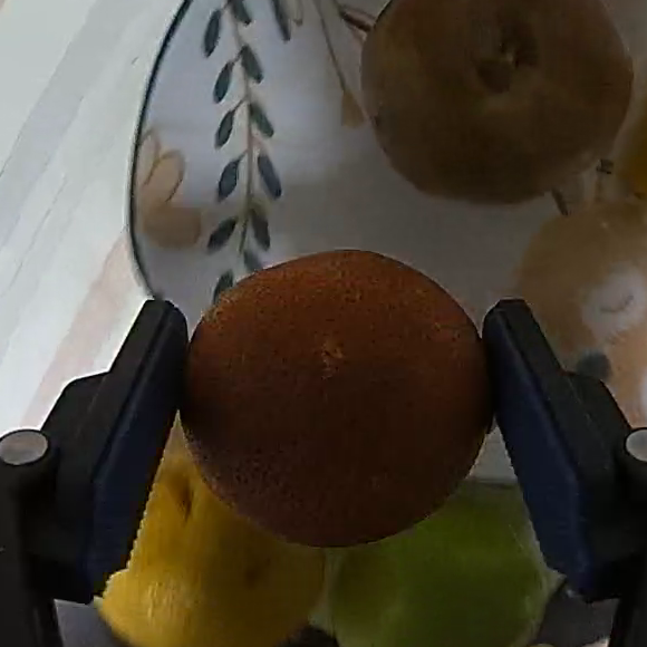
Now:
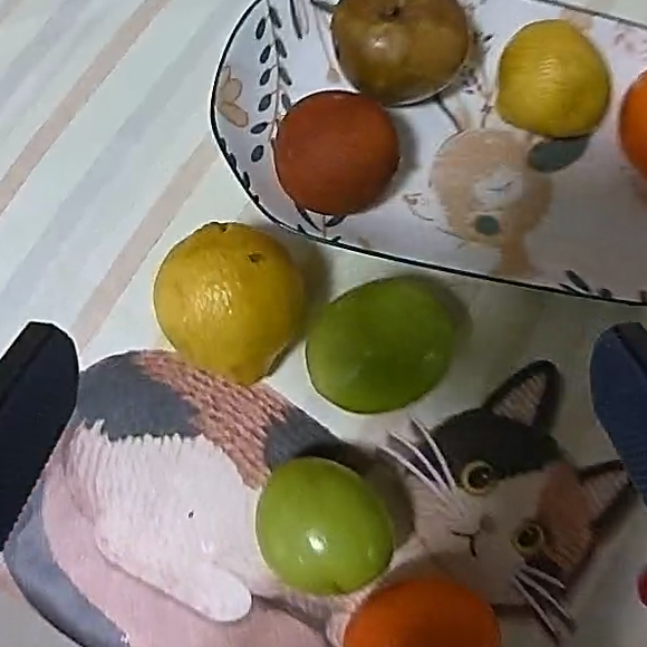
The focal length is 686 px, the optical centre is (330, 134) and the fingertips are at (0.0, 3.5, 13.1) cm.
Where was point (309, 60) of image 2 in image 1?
[305, 82]
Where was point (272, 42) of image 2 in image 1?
[235, 56]
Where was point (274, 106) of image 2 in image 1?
[246, 183]
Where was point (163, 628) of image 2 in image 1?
out of view
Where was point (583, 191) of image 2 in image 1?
out of view
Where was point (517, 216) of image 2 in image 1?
[635, 349]
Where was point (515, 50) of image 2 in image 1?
out of view
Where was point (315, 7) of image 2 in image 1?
out of view
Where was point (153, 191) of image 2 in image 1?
[53, 325]
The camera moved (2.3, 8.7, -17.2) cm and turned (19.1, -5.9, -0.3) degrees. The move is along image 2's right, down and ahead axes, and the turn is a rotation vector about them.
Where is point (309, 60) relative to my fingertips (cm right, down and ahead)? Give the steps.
Same point in image 1: (305, 82)
Lens distortion: small
With the camera's turn undone = (305, 82) rotated by (-19.1, 5.9, 0.3) degrees = (376, 315)
Shift in y = 315 - 60 = 255 px
Pixels from centre = 315 - 134 = 181 px
Depth = (focal length * move down - pixels from centre * move ahead) / shift = (686 * 8.7 - 181 * (-17.2)) / 255 = (5968.2 - (-3113.2)) / 255 = 9081.4 / 255 = 35.6 cm
Right of the camera = (x - centre x) * depth / focal length = (309 - 330) * 35.6 / 686 = -1.1 cm
Down from the camera = (y - centre y) * depth / focal length = (60 - 134) * 35.6 / 686 = -3.8 cm
From the fingertips = (right, down, depth) - fingertips = (-1.1, -3.8, 35.6) - (0.0, 3.5, 13.1) = (-1.1, -7.3, 22.5) cm
Between the fingers? no
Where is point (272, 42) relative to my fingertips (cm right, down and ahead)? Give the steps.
Same point in image 1: (235, 56)
Lens distortion: small
With the camera's turn undone = (235, 56) rotated by (-19.1, 5.9, 0.3) degrees = (306, 287)
Shift in y = 287 - 42 = 245 px
Pixels from centre = 287 - 134 = 153 px
Depth = (focal length * move down - pixels from centre * move ahead) / shift = (686 * 8.7 - 153 * (-17.2)) / 245 = (5968.2 - (-2631.6)) / 245 = 8599.8 / 245 = 35.1 cm
Right of the camera = (x - centre x) * depth / focal length = (272 - 330) * 35.1 / 686 = -3.0 cm
Down from the camera = (y - centre y) * depth / focal length = (42 - 134) * 35.1 / 686 = -4.7 cm
From the fingertips = (right, down, depth) - fingertips = (-3.0, -4.7, 35.1) - (0.0, 3.5, 13.1) = (-3.0, -8.2, 22.0) cm
Between the fingers? no
